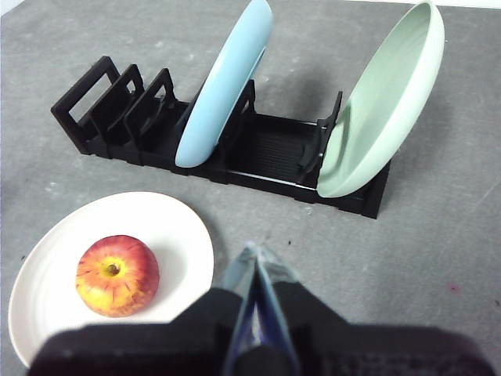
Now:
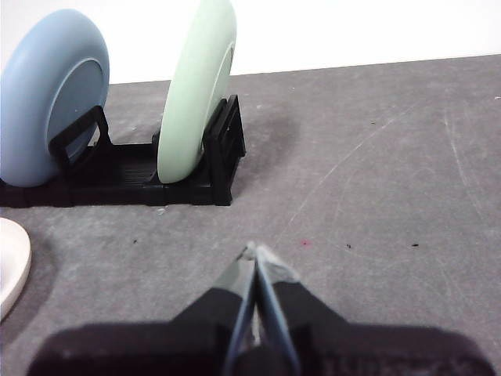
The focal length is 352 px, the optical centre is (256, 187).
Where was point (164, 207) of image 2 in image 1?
[312, 206]
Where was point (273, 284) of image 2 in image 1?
on the gripper
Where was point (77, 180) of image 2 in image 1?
[230, 159]
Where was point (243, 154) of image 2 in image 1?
hidden
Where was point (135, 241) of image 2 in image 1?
[290, 243]
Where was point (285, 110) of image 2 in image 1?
[436, 81]
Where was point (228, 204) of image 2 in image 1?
[375, 216]
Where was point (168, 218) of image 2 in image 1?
[317, 220]
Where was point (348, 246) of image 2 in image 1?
[497, 303]
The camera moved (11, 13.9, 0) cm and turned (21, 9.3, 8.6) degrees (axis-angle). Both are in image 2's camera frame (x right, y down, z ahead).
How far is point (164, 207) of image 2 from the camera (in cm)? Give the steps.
Match in image 1: (312, 206)
Lens distortion: small
Without the rotation = (312, 206) rotated by (-21, -9.3, -8.6) degrees = (269, 338)
Shift in y = 338 - 207 = 131 px
Pixels from centre = 338 - 187 = 151 px
Depth = (focal length · move down - pixels from centre · move ahead) / shift = (352 · 13.9 - 151 · 0) / 131 = (4892.8 - 0) / 131 = 4892.8 / 131 = 37.3 cm
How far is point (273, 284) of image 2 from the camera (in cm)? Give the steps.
Match in image 1: it moves with the camera, so can't triangulate
Depth ≈ 9.7 cm
